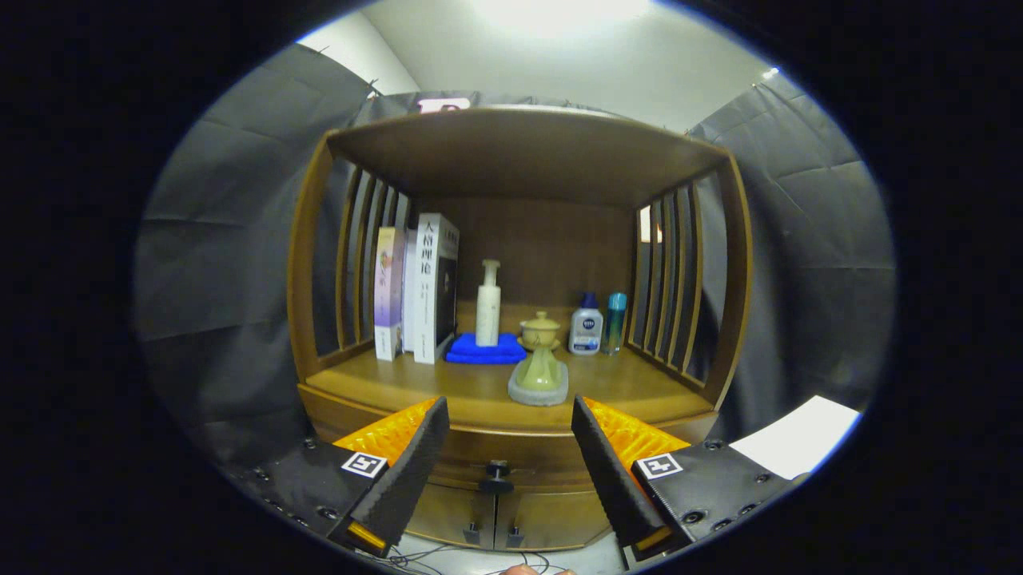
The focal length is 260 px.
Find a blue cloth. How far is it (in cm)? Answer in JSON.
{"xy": [467, 352], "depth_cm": 41.3}
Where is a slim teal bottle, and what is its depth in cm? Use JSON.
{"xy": [616, 302], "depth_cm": 48.5}
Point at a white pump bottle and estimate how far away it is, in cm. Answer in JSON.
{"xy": [488, 296], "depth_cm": 47.8}
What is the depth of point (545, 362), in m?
0.306
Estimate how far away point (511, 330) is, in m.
0.584
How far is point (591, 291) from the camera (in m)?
0.582
